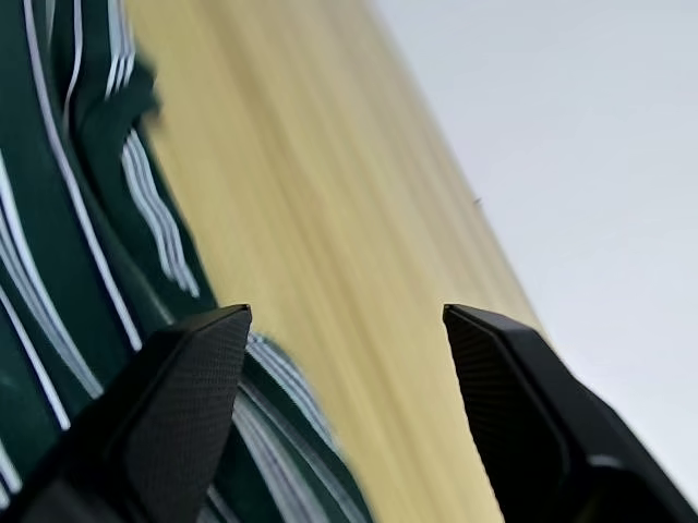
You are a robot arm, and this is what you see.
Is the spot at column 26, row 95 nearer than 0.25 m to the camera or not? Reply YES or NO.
YES
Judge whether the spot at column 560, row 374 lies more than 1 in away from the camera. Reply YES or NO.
YES
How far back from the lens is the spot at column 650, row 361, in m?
0.525 m
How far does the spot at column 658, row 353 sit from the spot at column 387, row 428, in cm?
56.0 cm
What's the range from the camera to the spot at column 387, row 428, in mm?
206 mm
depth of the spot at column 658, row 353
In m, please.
0.520 m
